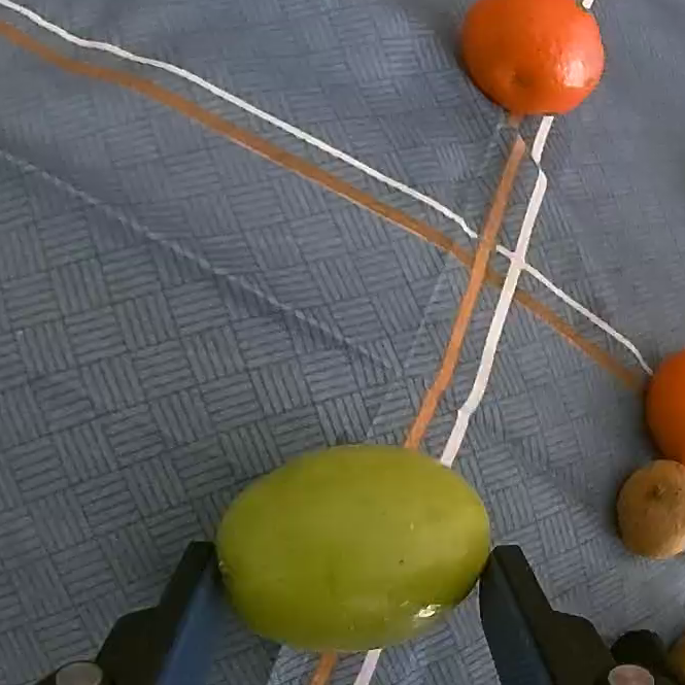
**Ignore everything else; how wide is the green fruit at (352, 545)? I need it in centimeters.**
4.9 cm

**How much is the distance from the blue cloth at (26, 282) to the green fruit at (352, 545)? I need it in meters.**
0.084 m

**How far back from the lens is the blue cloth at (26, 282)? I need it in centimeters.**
11.7 cm

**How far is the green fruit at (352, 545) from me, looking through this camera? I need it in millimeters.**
102 mm

